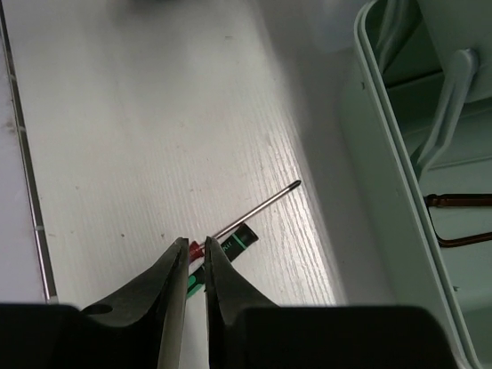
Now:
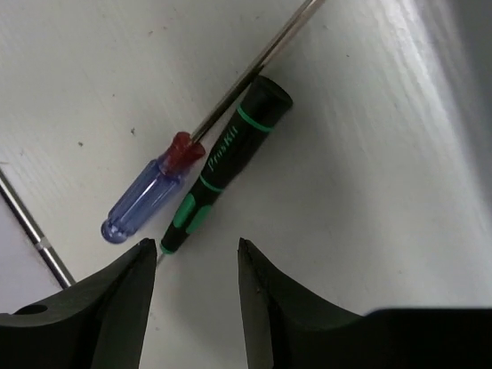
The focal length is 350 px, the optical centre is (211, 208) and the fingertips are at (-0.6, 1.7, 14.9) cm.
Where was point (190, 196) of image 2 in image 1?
[193, 277]
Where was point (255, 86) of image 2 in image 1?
[241, 227]
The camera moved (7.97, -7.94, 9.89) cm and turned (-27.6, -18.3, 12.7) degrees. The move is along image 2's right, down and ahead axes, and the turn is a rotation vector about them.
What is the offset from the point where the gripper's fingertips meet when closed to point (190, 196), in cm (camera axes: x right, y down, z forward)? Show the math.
In image 1: (193, 277)
Lens distortion: small
Corrected for the turn = (193, 277) rotated by (27.6, 18.3, -12.7) degrees = (306, 93)
Disparity in x = 306 − 190 = 116 px
Pixels from centre = 306 − 211 = 95 px
Depth = (focal length × move right − pixels from centre × move ahead) / disparity = (350 × 7.97 − 95 × 9.89) / 116 = (2789.5 − 939.55) / 116 = 1849.95 / 116 = 15.9 cm
Right of the camera = (x − centre x) × depth / focal length = (190 − 211) × 15.9 / 350 = -1.0 cm
Down from the camera = (y − centre y) × depth / focal length = (196 − 208) × 15.9 / 350 = -0.5 cm
From the fingertips = (right, down, depth) − fingertips = (-1.0, -0.5, 15.9) − (-0.6, 1.7, 14.9) = (-0.4, -2.2, 1.0) cm
Between the fingers? no
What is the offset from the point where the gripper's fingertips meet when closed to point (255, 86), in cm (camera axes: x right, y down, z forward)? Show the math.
In image 1: (241, 227)
Lens distortion: small
Corrected for the turn = (241, 227) rotated by (27.6, 18.3, -12.7) degrees = (355, 18)
Disparity in x = 355 − 255 = 100 px
Pixels from centre = 355 − 211 = 144 px
Depth = (focal length × move right − pixels from centre × move ahead) / disparity = (350 × 7.97 − 144 × 9.89) / 100 = (2789.5 − 1424.16) / 100 = 1365.34 / 100 = 13.7 cm
Right of the camera = (x − centre x) × depth / focal length = (255 − 211) × 13.7 / 350 = 1.7 cm
Down from the camera = (y − centre y) × depth / focal length = (86 − 208) × 13.7 / 350 = -4.8 cm
From the fingertips = (right, down, depth) − fingertips = (1.7, -4.8, 13.7) − (-0.6, 1.7, 14.9) = (2.3, -6.5, -1.2) cm
Between the fingers? no
